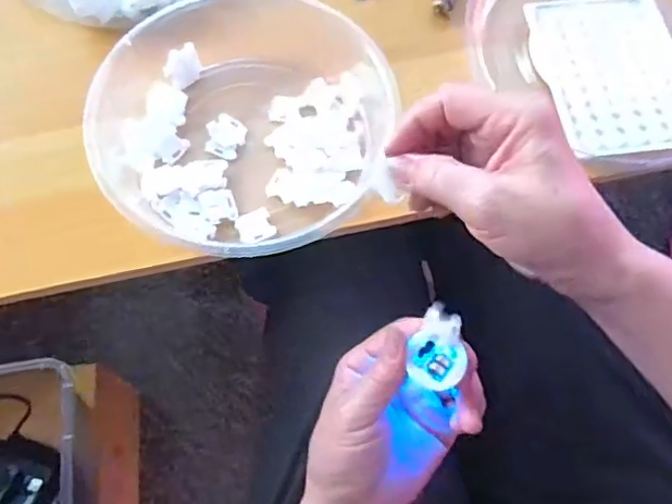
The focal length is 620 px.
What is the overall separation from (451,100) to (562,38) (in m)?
0.205

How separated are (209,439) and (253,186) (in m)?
0.585

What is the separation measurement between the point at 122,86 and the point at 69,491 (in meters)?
0.336

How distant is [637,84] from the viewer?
429 mm

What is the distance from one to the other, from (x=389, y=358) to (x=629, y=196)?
0.844m

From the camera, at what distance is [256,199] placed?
0.396m

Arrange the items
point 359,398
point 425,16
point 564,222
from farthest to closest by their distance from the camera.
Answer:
point 425,16, point 359,398, point 564,222

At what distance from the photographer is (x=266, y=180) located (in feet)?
1.313

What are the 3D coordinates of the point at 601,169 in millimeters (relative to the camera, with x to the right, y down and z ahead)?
(179, -56, 418)

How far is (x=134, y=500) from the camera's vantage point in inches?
32.14

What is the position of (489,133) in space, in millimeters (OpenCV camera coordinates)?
(73, -57, 294)

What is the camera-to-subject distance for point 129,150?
0.398m

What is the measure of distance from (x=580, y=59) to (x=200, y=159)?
0.909 feet

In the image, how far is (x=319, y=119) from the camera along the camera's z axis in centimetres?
41.8

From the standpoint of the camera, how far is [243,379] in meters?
0.904

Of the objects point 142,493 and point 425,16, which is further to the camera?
point 142,493

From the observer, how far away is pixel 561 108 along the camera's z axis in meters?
0.421

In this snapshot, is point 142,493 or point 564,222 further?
point 142,493

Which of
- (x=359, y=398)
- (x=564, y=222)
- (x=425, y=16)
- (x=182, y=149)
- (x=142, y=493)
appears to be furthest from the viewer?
(x=142, y=493)

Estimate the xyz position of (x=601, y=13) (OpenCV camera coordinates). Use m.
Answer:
(0.195, -0.175, 0.452)

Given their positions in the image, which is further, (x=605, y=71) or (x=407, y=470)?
(x=605, y=71)

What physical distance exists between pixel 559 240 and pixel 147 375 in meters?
0.742

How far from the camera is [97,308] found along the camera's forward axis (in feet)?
2.918
